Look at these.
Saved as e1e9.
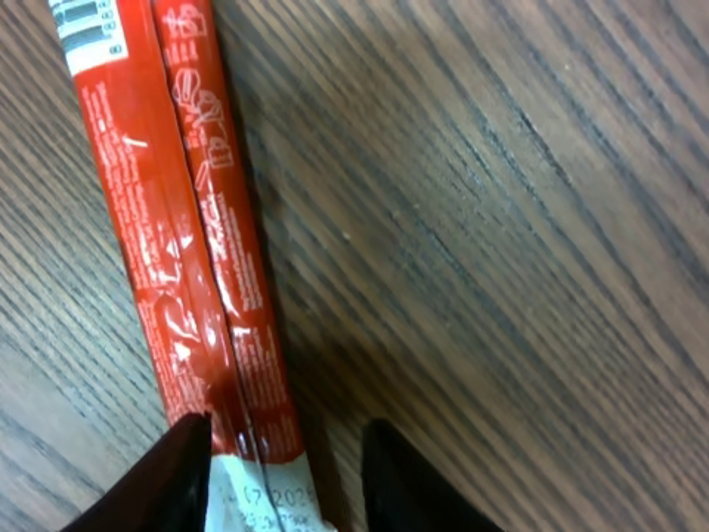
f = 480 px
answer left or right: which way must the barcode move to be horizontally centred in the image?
Right.
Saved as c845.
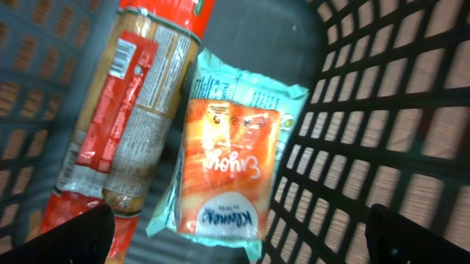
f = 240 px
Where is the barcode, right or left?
Left.
